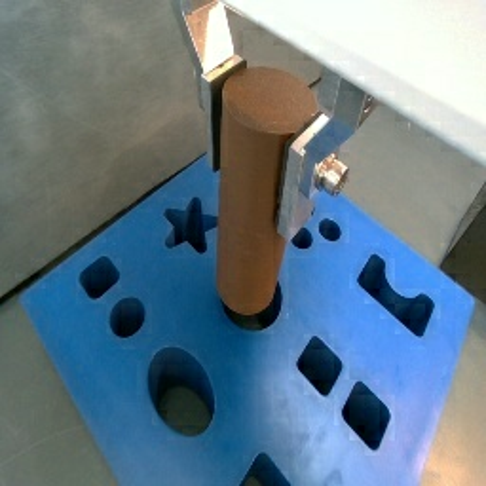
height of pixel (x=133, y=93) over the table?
It's 0.064 m up.
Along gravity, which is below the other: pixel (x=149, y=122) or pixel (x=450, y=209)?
It's pixel (x=450, y=209).
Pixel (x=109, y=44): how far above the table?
Its height is 0.092 m.
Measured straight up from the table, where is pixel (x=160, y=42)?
It's 0.084 m up.
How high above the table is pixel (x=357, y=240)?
It's 0.050 m up.
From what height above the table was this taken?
The camera is at 0.221 m.
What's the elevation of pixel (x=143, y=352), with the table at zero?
Its height is 0.050 m.
